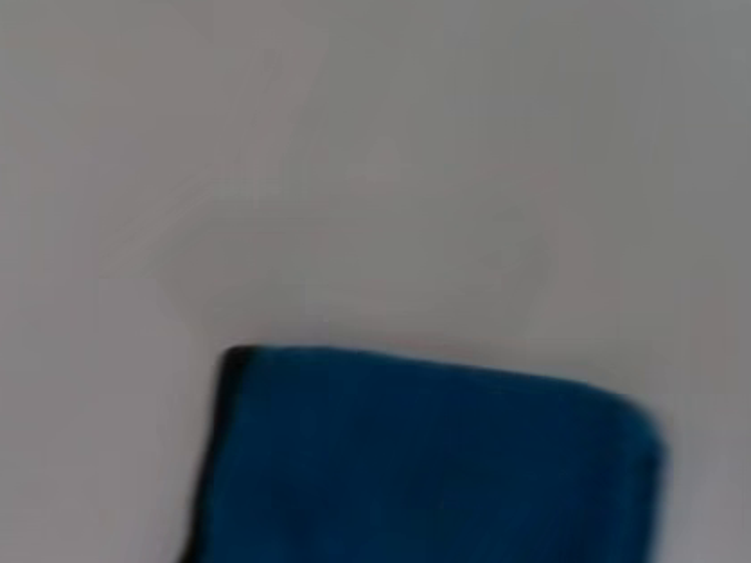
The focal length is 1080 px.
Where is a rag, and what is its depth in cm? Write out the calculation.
Pixel: (417, 509)
Endpoints: (194, 514), (656, 514)
Apparent span = 656 - 194 = 462 px
Actual span ≈ 11.9 cm
Distance from the camera = focal length × actual span / apparent span = 1080 × 11.9 / 462 = 27.8 cm
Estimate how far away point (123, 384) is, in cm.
31.0
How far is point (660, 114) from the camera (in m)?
0.32
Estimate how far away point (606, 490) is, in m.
0.27
